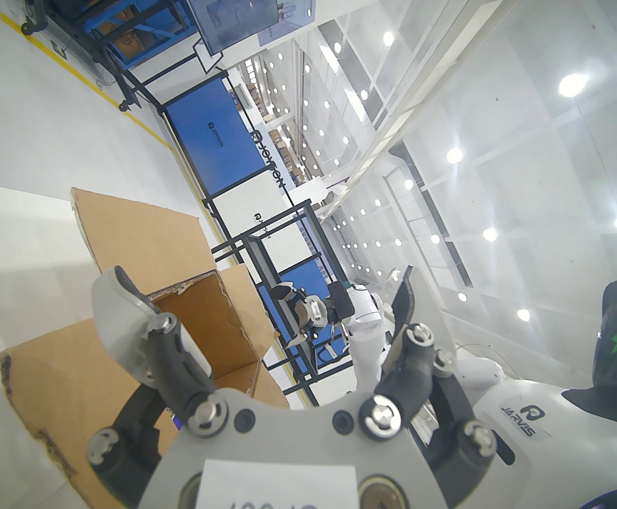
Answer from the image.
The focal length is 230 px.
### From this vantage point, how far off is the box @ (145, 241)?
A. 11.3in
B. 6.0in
A

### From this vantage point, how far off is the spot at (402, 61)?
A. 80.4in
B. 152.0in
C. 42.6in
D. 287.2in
B

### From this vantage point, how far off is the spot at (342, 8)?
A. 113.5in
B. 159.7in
A

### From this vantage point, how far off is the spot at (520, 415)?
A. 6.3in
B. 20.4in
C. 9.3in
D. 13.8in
D

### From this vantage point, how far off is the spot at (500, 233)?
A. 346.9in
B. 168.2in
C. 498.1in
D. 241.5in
B

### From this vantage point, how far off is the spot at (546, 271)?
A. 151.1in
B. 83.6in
A

